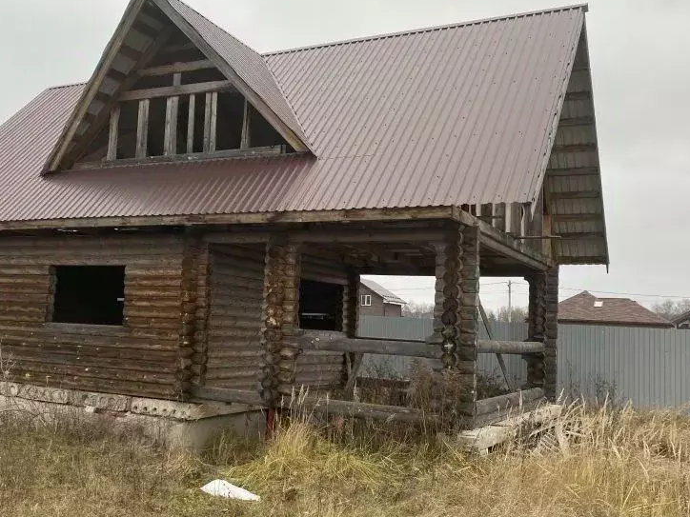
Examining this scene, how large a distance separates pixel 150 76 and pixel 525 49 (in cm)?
652

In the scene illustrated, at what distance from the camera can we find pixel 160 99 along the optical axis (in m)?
13.4

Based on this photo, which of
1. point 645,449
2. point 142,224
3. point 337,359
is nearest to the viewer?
point 645,449

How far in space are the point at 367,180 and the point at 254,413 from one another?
4610 millimetres

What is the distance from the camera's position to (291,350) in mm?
10516

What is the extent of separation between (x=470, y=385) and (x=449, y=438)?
73cm

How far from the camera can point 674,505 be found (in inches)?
292

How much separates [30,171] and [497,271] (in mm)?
9431

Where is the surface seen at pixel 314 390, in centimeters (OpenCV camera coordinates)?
(-55, 241, 1346)

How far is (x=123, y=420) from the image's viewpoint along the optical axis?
11.2 metres

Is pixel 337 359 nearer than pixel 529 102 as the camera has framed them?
No

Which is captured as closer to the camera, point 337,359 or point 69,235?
point 69,235

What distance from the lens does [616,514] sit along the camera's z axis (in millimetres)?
7231

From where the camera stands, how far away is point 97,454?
9.46 metres

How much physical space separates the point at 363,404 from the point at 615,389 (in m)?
10.4

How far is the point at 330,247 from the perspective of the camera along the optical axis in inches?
487

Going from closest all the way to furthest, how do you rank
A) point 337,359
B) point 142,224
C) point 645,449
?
point 645,449, point 142,224, point 337,359

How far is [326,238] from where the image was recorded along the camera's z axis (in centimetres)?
1035

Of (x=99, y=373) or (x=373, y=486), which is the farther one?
(x=99, y=373)

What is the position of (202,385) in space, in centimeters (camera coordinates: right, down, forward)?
(-213, 190, 1095)

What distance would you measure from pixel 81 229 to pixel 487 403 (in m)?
6.76

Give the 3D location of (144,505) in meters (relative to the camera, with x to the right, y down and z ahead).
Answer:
(-2.05, 2.52, 7.43)

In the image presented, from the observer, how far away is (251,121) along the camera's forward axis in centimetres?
1277
